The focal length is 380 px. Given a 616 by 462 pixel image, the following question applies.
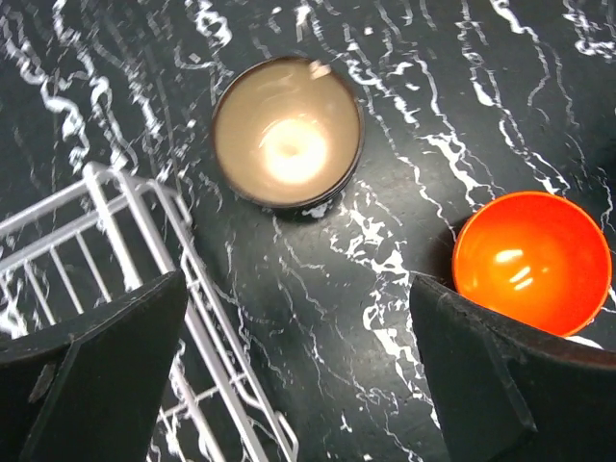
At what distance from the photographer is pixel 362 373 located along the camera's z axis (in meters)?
0.335

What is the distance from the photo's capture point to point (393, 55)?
1.142ft

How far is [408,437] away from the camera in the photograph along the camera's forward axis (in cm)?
33.0

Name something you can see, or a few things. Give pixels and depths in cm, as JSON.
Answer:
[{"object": "brown bowl", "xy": [287, 144], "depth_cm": 31.3}]

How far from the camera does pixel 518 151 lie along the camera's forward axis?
0.335 metres

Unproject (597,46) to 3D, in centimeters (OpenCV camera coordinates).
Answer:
(26.6, -16.8, 33.5)

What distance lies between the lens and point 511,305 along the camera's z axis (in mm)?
308

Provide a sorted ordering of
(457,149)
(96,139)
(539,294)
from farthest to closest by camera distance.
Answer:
(96,139), (457,149), (539,294)

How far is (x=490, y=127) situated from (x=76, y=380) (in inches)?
14.28

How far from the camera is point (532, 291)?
1.010 ft

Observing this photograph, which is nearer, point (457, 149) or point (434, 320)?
point (434, 320)

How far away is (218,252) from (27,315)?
198 millimetres

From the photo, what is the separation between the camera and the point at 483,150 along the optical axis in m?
0.338

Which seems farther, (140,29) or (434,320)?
(140,29)

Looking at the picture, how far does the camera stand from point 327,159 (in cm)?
29.8

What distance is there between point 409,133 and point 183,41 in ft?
0.769

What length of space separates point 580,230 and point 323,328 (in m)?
0.219

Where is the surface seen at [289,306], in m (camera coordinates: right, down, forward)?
(-0.011, 0.066, 0.343)
